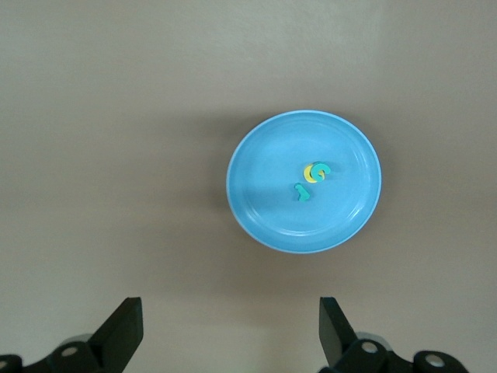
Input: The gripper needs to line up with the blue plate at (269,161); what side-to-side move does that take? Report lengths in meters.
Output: Right by 0.035 m.
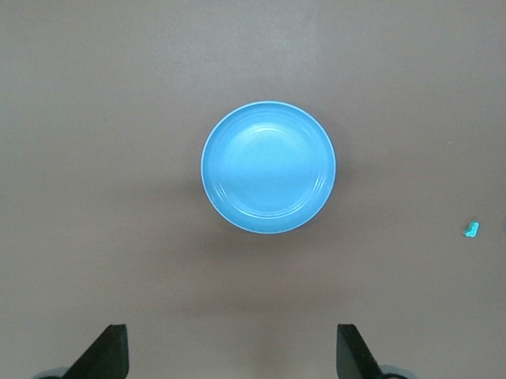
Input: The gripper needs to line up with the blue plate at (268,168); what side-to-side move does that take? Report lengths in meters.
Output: Right by 0.028 m.
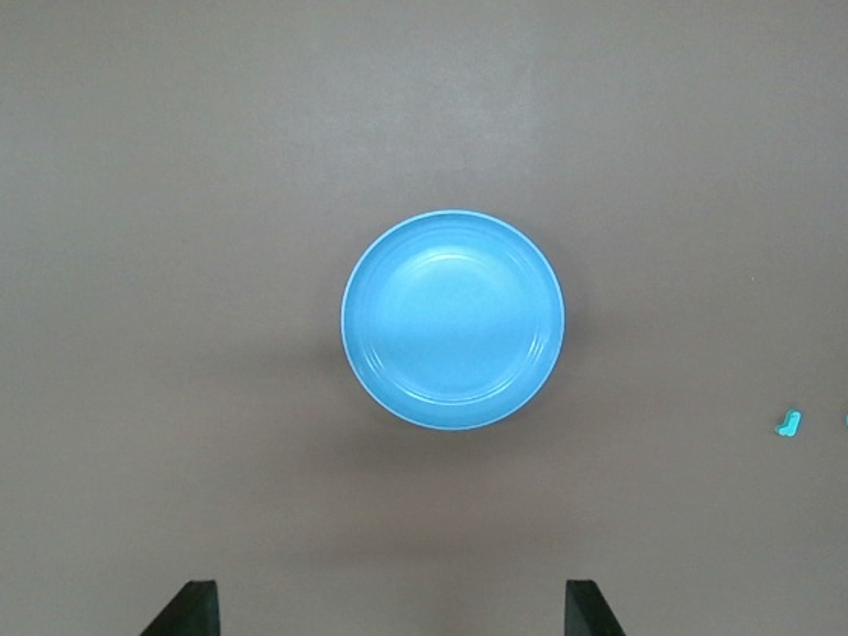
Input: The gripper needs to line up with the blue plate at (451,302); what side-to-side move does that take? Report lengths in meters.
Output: Right by 0.028 m.
